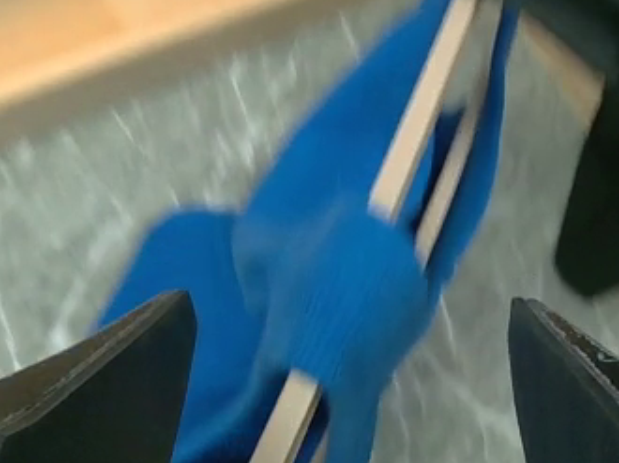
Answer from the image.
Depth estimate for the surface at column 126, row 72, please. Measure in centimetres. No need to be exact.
Approximately 52 cm.
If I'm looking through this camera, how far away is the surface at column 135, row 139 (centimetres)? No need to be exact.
Approximately 54 cm.
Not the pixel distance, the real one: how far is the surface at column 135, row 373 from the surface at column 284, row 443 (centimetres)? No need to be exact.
Approximately 5 cm.
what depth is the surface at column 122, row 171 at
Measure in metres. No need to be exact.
Approximately 0.52 m.
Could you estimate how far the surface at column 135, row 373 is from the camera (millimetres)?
Approximately 117 mm.
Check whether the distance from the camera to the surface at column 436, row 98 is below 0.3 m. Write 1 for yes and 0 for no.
1
